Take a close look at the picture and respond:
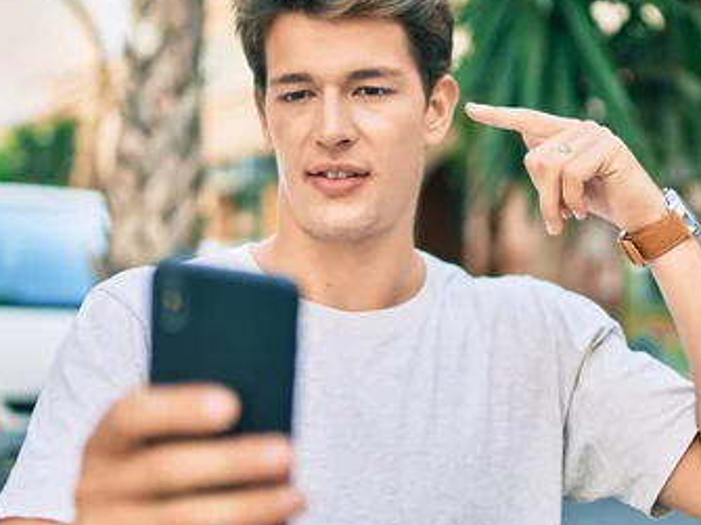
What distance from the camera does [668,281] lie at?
59.9 inches

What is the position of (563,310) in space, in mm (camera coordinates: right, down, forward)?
(276, 62, 1716)

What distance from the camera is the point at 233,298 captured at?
822 mm

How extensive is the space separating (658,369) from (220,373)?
39.1 inches

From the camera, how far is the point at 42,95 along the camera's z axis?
45939 millimetres

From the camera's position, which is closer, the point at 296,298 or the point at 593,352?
the point at 296,298

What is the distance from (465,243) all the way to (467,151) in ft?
43.4

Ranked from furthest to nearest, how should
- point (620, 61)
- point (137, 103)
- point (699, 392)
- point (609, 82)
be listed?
1. point (620, 61)
2. point (609, 82)
3. point (137, 103)
4. point (699, 392)

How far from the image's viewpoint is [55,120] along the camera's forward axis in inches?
1326

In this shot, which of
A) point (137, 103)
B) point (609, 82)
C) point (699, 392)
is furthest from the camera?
point (609, 82)

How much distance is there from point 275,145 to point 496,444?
1.47ft

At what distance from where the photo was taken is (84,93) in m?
33.7

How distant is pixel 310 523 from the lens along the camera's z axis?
4.80ft

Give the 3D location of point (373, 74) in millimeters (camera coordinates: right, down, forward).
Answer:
(27, -222, 1577)

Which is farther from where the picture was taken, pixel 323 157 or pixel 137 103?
pixel 137 103

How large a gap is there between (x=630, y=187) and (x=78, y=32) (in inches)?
1778

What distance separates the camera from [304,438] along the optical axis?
149cm

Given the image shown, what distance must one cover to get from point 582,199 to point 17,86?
4932cm

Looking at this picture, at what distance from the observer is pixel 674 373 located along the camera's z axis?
165 centimetres

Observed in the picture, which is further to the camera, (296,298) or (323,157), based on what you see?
(323,157)

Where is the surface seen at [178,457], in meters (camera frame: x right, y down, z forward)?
(-0.10, 0.11, 0.77)

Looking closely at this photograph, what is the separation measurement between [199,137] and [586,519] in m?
4.49

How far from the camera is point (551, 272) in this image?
25.1 feet
